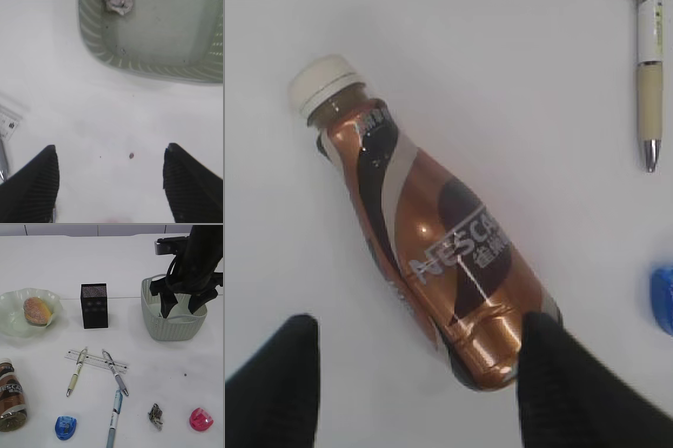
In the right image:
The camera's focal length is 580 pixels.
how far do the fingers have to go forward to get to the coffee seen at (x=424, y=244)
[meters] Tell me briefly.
0.12 m ahead.
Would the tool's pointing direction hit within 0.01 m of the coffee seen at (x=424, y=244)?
No
